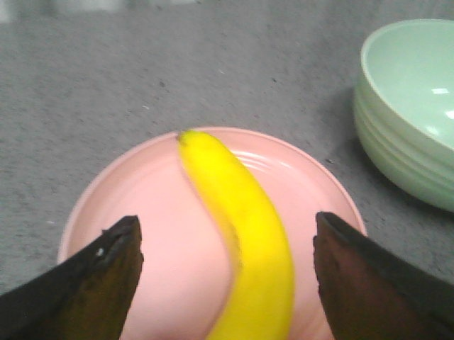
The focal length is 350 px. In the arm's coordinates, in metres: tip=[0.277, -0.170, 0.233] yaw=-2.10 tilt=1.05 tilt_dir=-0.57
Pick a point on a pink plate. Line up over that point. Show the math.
Pink plate: pixel (185, 279)
Going straight down, the gripper lands at: (206, 327)
Error right in the picture ≈ -0.014 m
Error up in the picture ≈ 0.037 m
Picture right, in the arm's axes = (cos(yaw), sin(yaw)) = (cos(-2.10), sin(-2.10)) = (-0.505, -0.863)
Picture up, in the arm's axes = (-sin(yaw), cos(yaw)) = (0.863, -0.505)
Move = error right × picture right + error up × picture up = -0.014 × (-0.505, -0.863) + 0.037 × (0.863, -0.505) = (0.039, -0.007) m
Goal = tip + move = (0.277, -0.170) + (0.039, -0.007) = (0.316, -0.177) m
Length of the move = √(0.039² + (-0.007)²) = 0.040 m
Already lined up (within 0.02 m)? 0.040 ≥ 0.02, so no
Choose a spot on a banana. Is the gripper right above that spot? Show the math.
Banana: pixel (256, 313)
Going straight down, the gripper lands at: (206, 327)
Error right in the picture ≈ 0.025 m
Error up in the picture ≈ 0.005 m
Picture right, in the arm's axes = (cos(yaw), sin(yaw)) = (cos(-2.10), sin(-2.10)) = (-0.505, -0.863)
Picture up, in the arm's axes = (-sin(yaw), cos(yaw)) = (0.863, -0.505)
Move = error right × picture right + error up × picture up = 0.025 × (-0.505, -0.863) + 0.005 × (0.863, -0.505) = (-0.008, -0.024) m
Goal = tip + move = (0.277, -0.170) + (-0.008, -0.024) = (0.269, -0.194) m
Length of the move = √((-0.008)² + (-0.024)²) = 0.025 m
Lined up (within 0.02 m)? 0.025 ≥ 0.02, so no
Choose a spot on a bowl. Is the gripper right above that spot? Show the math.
Bowl: pixel (404, 88)
Going straight down, the gripper lands at: (206, 327)
Error right in the picture ≈ 0.189 m
Error up in the picture ≈ 0.233 m
Picture right, in the arm's axes = (cos(yaw), sin(yaw)) = (cos(-2.10), sin(-2.10)) = (-0.505, -0.863)
Picture up, in the arm's axes = (-sin(yaw), cos(yaw)) = (0.863, -0.505)
Move = error right × picture right + error up × picture up = 0.189 × (-0.505, -0.863) + 0.233 × (0.863, -0.505) = (0.106, -0.281) m
Goal = tip + move = (0.277, -0.170) + (0.106, -0.281) = (0.383, -0.451) m
Length of the move = √(0.106² + (-0.281)²) = 0.300 m
Lined up (within 0.02 m)? 0.300 ≥ 0.02, so no
